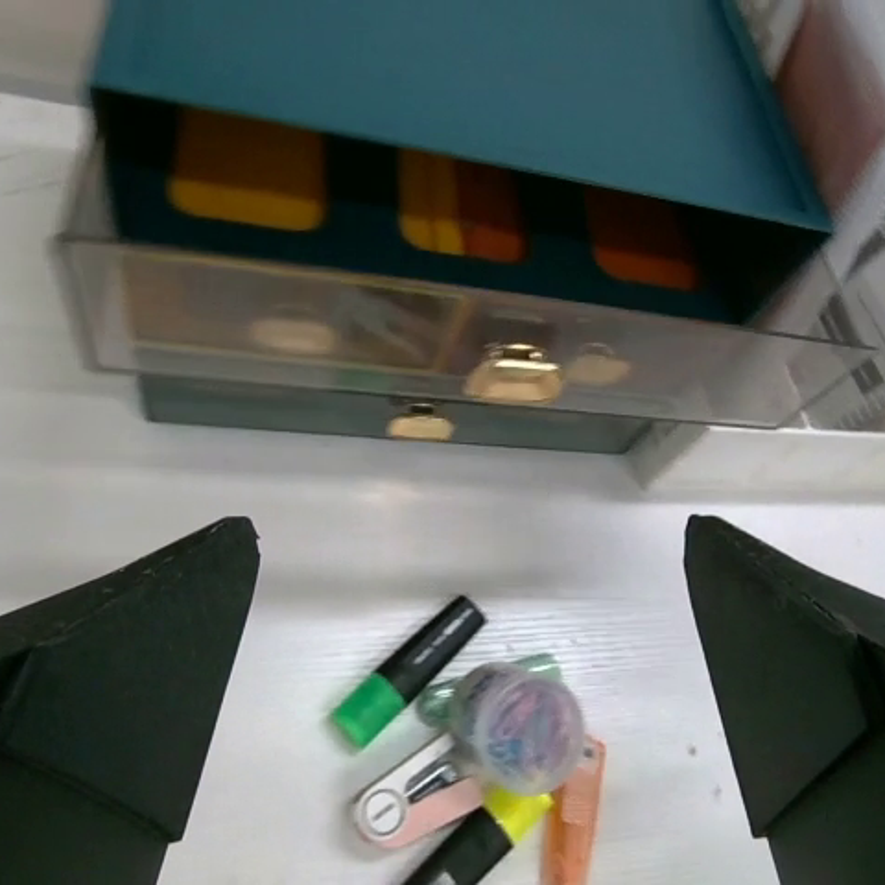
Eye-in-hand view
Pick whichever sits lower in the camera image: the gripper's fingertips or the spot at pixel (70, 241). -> The gripper's fingertips.
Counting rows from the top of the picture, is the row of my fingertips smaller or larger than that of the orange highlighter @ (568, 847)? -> Smaller.
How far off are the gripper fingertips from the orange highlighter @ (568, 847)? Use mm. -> 311 mm.
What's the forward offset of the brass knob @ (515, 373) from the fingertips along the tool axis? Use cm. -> 12.1 cm.
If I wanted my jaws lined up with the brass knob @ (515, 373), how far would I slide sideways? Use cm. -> Right: 1.5 cm.
